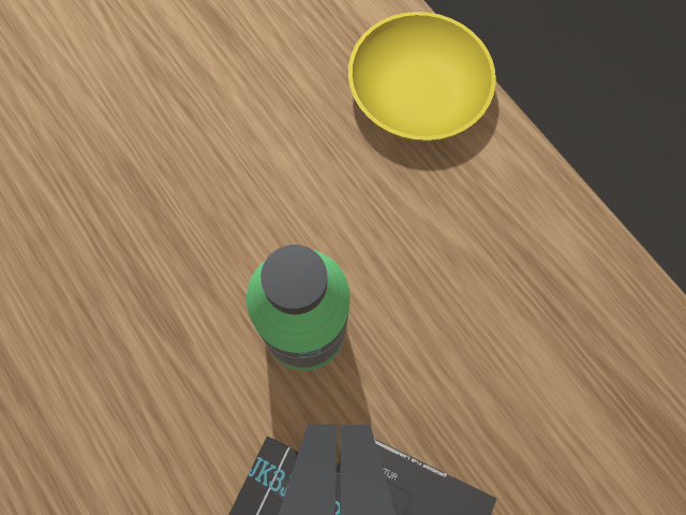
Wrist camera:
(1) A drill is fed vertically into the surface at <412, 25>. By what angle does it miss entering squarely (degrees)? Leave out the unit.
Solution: 63
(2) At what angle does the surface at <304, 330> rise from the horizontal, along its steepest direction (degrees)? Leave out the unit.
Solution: 62
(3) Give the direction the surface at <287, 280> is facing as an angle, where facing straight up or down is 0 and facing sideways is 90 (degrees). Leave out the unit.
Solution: 0
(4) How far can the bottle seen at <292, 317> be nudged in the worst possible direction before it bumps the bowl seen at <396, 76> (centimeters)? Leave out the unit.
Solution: 11.7
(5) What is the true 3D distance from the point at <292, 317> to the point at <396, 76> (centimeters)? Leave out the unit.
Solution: 24.3
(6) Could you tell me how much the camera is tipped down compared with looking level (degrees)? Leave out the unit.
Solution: 73
